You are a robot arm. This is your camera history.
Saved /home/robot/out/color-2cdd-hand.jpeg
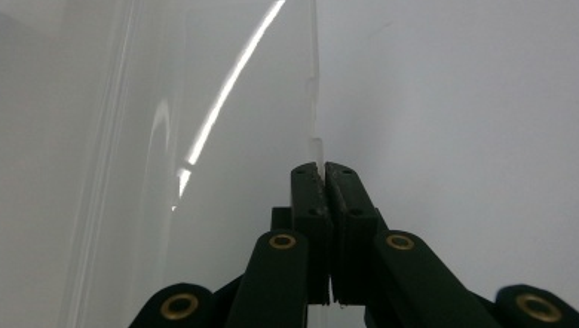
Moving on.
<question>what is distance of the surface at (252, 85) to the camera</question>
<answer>Approximately 18.7cm</answer>
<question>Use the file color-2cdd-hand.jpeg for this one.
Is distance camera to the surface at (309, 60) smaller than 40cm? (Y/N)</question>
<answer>Y</answer>
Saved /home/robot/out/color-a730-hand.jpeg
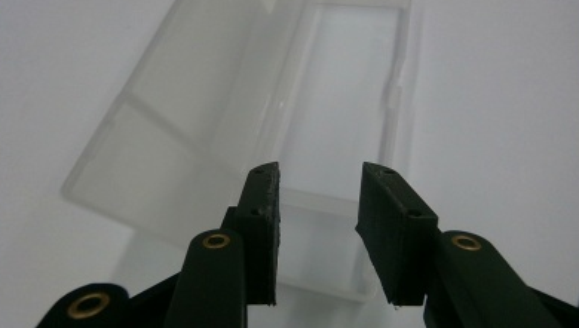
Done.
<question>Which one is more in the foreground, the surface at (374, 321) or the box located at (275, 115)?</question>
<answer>The surface at (374, 321)</answer>
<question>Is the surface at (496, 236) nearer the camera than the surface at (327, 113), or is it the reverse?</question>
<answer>The surface at (496, 236)</answer>
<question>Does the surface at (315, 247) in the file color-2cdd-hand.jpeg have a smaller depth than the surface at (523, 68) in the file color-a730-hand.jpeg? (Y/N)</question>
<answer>Y</answer>
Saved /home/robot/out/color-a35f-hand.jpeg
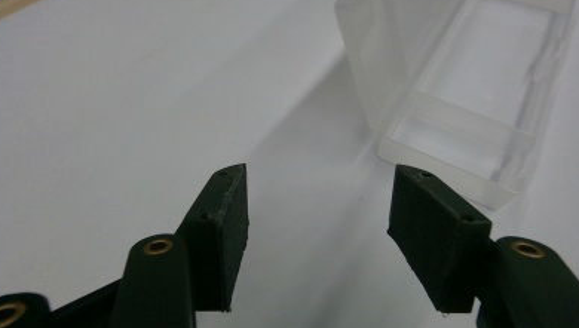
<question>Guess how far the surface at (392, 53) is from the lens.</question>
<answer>Approximately 17.9cm</answer>
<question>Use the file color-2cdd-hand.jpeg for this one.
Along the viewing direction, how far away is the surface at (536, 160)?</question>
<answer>Approximately 14.0cm</answer>
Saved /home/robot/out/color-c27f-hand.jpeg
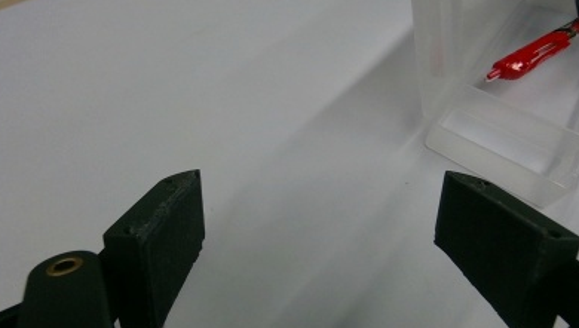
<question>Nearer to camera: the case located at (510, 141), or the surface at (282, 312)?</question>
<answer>The surface at (282, 312)</answer>
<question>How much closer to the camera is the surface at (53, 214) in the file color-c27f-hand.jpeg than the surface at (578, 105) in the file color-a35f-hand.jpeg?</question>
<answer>3.6cm</answer>
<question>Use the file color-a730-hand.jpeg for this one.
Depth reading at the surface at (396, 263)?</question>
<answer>Approximately 7.8cm</answer>
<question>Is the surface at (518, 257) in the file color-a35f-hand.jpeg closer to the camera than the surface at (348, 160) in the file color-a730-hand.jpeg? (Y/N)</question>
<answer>Y</answer>
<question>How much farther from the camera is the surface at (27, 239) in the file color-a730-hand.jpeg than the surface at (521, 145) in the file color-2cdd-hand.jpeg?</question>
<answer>4.9cm</answer>
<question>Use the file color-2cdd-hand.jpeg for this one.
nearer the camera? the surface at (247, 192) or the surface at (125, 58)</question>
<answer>The surface at (247, 192)</answer>
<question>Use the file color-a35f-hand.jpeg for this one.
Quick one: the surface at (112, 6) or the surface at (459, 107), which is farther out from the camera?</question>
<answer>The surface at (112, 6)</answer>
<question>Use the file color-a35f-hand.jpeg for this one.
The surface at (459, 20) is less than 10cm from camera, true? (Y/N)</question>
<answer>N</answer>
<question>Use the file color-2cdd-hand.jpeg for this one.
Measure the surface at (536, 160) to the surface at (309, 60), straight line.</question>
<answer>Approximately 12.2cm</answer>
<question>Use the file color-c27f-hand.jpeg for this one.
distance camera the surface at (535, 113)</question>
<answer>Approximately 20.7cm</answer>
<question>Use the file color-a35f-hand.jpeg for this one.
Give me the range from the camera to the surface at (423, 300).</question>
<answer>Approximately 14.6cm</answer>
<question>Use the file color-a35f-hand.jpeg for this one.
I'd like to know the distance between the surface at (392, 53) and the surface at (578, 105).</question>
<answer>Approximately 13.6cm</answer>
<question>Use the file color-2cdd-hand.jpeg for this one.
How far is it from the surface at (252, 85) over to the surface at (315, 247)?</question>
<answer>Approximately 13.1cm</answer>
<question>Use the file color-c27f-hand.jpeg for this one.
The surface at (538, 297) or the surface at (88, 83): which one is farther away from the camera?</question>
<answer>The surface at (88, 83)</answer>
